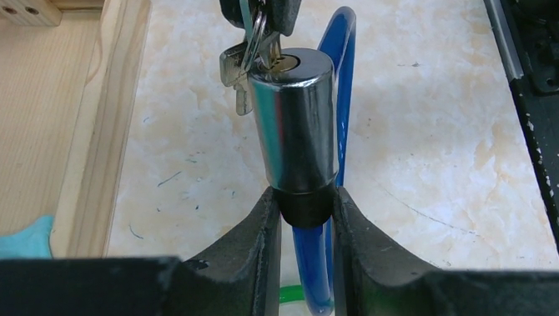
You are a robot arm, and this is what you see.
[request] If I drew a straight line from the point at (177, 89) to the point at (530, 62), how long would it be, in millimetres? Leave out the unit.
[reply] 345
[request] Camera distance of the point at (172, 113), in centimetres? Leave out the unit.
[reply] 36.0
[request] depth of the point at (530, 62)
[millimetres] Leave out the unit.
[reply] 323
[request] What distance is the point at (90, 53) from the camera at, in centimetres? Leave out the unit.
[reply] 38.4
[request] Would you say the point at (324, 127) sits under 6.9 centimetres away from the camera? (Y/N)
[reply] N
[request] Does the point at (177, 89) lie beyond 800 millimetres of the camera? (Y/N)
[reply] N
